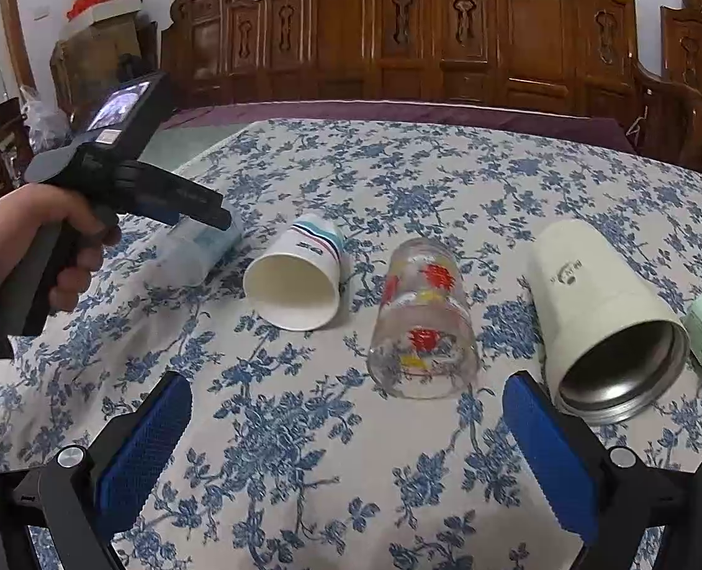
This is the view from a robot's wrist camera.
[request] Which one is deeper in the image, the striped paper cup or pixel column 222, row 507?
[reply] The farther one is the striped paper cup.
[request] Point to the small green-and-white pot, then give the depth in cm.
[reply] This image doesn't seem to have a small green-and-white pot in it.
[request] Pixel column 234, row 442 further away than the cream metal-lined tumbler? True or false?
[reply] true
